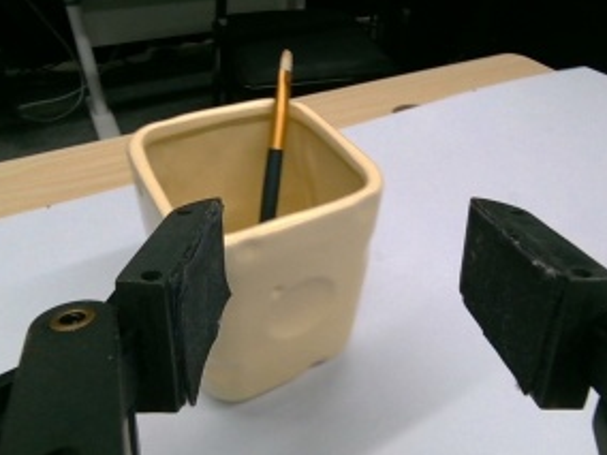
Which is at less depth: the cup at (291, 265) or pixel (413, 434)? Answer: the cup at (291, 265)
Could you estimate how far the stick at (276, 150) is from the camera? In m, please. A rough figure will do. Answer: 0.21 m
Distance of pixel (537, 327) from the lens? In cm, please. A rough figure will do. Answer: 8 cm
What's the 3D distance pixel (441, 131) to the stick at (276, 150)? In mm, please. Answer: 251 mm
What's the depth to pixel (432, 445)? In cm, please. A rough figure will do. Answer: 21 cm
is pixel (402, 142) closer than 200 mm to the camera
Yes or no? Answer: no
